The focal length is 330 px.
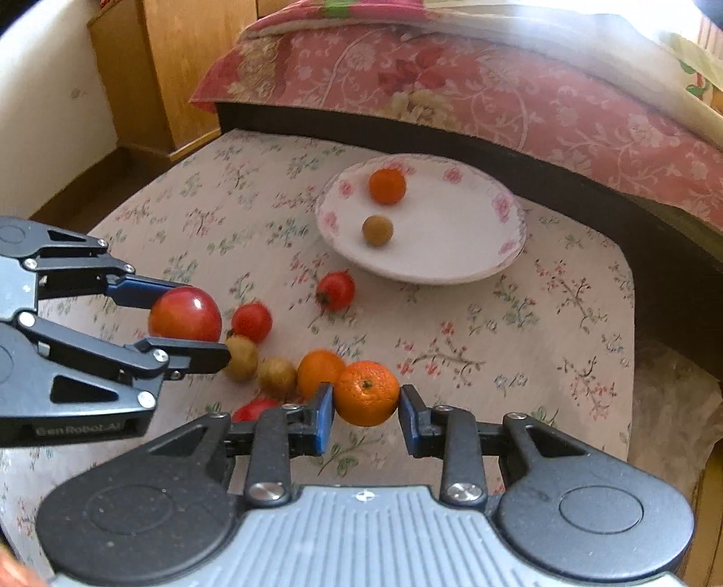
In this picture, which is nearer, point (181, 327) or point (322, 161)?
point (181, 327)

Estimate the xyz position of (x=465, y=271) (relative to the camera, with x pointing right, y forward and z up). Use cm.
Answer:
(8.0, 25.4, 3.3)

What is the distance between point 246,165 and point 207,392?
306 mm

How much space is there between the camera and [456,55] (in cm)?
27.0

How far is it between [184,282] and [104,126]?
110.8 cm

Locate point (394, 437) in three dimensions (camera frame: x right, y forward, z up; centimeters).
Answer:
(1.9, 19.4, -7.5)

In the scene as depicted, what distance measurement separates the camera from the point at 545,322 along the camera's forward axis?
237 millimetres

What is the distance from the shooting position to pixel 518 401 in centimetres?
20.1

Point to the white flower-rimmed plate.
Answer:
(497, 253)

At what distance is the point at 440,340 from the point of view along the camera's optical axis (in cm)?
23.3

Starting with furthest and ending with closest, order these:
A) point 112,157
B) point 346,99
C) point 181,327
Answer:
1. point 112,157
2. point 346,99
3. point 181,327

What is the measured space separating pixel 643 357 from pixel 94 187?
5.230 ft

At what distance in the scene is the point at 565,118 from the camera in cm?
25.0

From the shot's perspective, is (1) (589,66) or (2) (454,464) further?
(1) (589,66)

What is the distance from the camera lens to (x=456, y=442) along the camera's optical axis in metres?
0.08

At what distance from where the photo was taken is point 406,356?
0.23m

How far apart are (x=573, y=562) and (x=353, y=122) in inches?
17.42

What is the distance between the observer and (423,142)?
35.0 cm
